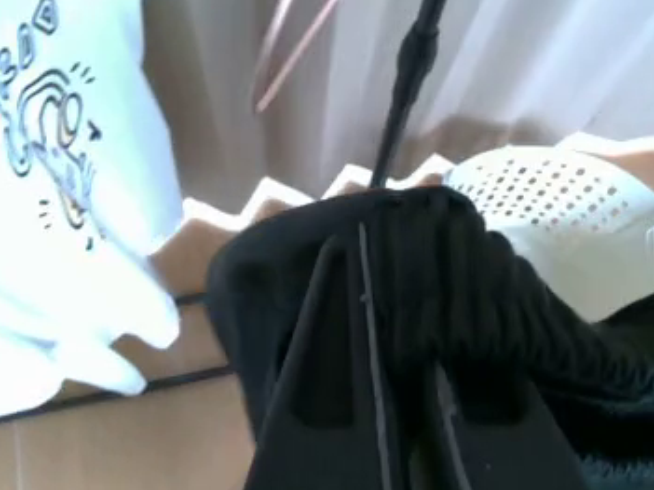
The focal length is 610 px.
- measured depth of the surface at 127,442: 47 inches.
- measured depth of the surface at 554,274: 56 inches.
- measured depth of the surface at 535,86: 48 inches.
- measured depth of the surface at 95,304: 26 inches.
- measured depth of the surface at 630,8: 41 inches.
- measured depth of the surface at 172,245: 53 inches.
